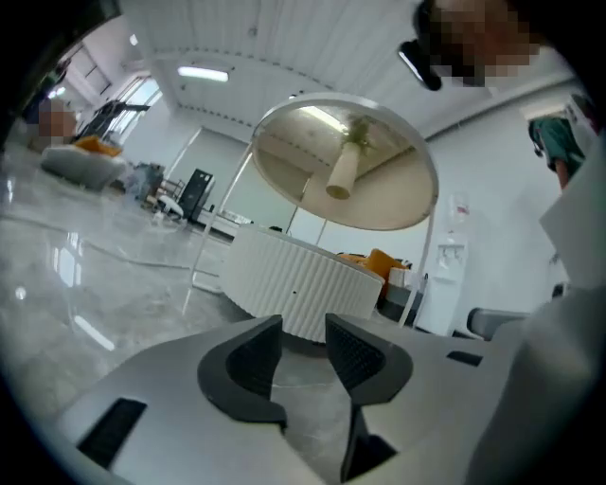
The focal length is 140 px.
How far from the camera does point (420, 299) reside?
0.918 meters

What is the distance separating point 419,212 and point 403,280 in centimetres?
83.9

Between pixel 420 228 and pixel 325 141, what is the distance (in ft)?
6.124

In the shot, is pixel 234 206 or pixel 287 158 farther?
pixel 234 206

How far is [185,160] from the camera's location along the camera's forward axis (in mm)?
2701

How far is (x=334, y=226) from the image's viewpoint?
3.515 meters

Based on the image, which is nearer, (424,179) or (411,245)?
(424,179)

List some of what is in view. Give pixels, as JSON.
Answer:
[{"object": "ribbed wall", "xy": [304, 279]}]

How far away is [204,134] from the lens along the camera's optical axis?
9.151 ft

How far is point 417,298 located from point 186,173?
15.559ft

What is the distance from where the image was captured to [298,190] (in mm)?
508

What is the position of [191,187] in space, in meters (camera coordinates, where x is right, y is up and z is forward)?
(-2.092, 1.077, 2.194)

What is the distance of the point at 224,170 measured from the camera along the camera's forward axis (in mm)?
3074

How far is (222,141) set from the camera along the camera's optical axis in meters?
2.969

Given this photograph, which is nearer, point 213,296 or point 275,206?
point 213,296

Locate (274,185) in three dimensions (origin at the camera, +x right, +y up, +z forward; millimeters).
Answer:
(-110, 228, 522)

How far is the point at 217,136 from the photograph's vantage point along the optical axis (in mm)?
2905

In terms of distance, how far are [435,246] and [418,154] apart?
1.630 metres
